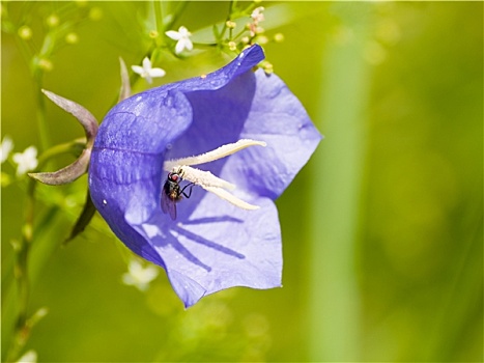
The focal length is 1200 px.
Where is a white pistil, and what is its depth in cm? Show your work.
Position in the image: (208, 176)
Edges: (164, 166), (264, 145)
Size in the image = √((264 − 164)² + (166 − 145)²) = 102 px
Physical size ≈ 1.4 cm
Distance from the camera = focal length × physical size / size in the image = 1200 × 1.4 / 102 = 16.5 cm
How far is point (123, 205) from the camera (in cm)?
15.8
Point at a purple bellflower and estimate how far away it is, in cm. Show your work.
Position in the image: (205, 215)
Edges: (168, 277), (251, 47)
Size in the image = √((251 − 168)² + (277 − 47)²) = 245 px
Physical size ≈ 3.4 cm
Distance from the camera = focal length × physical size / size in the image = 1200 × 3.4 / 245 = 16.7 cm
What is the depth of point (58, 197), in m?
0.176
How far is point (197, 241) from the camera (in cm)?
17.0
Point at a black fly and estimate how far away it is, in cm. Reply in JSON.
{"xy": [173, 194], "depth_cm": 17.0}
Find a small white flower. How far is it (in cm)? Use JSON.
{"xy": [140, 275], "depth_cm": 18.6}
